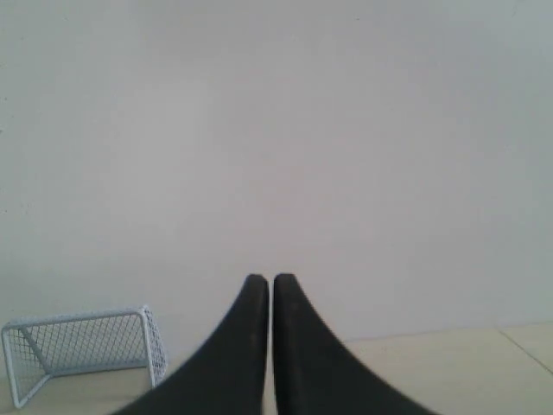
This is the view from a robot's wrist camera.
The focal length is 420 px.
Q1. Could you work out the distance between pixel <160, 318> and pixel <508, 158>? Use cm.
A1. 60.3 centimetres

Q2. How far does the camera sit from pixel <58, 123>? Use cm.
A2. 64.3 centimetres

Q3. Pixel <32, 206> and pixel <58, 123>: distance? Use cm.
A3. 13.4 centimetres

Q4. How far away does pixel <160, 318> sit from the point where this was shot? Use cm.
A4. 68.7 centimetres

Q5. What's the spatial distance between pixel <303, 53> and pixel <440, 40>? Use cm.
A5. 20.4 centimetres

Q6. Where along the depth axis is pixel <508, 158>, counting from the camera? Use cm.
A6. 66.8 centimetres

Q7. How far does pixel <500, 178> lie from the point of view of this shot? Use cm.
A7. 67.1 centimetres

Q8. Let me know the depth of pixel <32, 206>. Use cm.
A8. 65.8 centimetres

